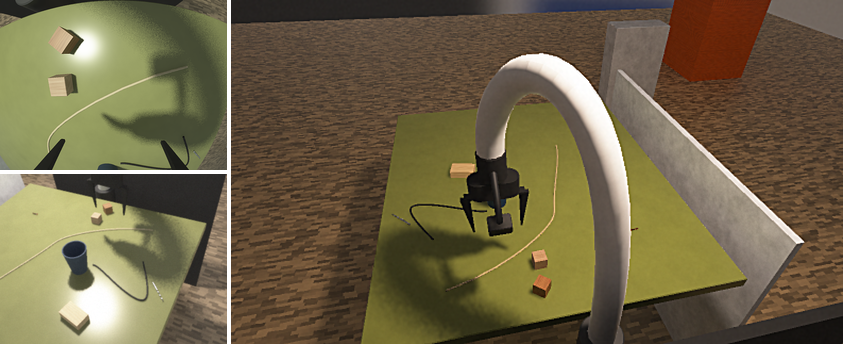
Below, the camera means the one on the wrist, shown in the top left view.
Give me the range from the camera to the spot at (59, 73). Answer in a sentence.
Seen from the camera, the spot at (59, 73) lies at a depth of 19.6 centimeters.
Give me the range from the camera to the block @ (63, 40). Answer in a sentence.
Seen from the camera, the block @ (63, 40) lies at a depth of 15.2 centimeters.
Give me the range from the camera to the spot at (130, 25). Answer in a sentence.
Seen from the camera, the spot at (130, 25) lies at a depth of 17.2 centimeters.
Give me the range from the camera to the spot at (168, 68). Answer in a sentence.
Seen from the camera, the spot at (168, 68) lies at a depth of 18.8 centimeters.
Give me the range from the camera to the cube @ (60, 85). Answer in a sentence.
Seen from the camera, the cube @ (60, 85) lies at a depth of 16.9 centimeters.
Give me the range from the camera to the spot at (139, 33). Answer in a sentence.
Seen from the camera, the spot at (139, 33) lies at a depth of 17.5 centimeters.
